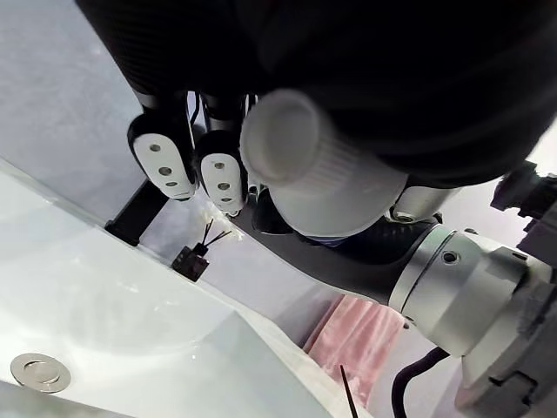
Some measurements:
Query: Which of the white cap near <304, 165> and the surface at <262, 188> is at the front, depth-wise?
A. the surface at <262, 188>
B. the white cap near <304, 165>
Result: B.
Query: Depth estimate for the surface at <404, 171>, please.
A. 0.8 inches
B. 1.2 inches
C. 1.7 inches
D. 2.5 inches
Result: D.
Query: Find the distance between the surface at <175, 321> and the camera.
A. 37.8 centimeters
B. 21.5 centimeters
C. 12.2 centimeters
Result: A.
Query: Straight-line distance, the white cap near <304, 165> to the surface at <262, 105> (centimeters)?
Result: 1.7 centimeters.
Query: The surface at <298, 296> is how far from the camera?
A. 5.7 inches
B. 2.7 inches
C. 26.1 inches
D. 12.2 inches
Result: C.
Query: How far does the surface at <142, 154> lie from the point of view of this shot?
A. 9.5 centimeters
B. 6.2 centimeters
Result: A.
